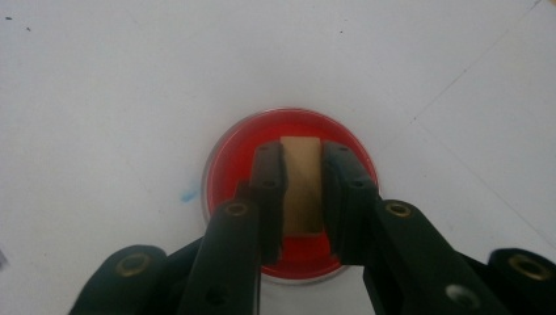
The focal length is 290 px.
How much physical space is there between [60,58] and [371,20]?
0.596ft

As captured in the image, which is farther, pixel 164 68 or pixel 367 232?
pixel 164 68

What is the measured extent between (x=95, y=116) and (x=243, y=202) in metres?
0.11

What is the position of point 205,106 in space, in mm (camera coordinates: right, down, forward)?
(-38, -26, 150)

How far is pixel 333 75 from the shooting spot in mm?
164

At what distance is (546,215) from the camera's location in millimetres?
150

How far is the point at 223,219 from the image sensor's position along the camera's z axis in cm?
7.0

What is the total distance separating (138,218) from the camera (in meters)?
0.13

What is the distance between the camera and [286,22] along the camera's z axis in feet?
0.57

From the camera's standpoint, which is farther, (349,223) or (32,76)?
(32,76)

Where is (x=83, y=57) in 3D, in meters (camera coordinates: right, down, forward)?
(-0.105, -0.054, 0.153)

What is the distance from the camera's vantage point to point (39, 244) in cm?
12.1

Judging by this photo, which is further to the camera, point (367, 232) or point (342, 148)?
point (342, 148)

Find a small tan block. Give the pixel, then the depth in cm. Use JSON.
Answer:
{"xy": [302, 184], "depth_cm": 9.9}

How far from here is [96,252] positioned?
0.12 meters

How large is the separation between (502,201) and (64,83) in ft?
0.78

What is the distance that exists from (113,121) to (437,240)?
14.7cm

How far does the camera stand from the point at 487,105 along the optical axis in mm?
169

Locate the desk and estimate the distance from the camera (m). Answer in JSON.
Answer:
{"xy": [99, 99], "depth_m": 0.146}
